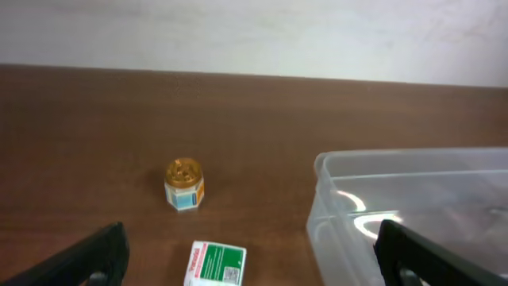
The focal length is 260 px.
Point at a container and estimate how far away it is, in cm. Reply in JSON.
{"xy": [434, 189], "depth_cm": 31.0}
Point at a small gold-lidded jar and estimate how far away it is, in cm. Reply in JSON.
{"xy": [184, 183], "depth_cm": 27.2}
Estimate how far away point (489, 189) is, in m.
0.322
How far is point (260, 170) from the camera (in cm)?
37.1
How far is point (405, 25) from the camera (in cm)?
59.6
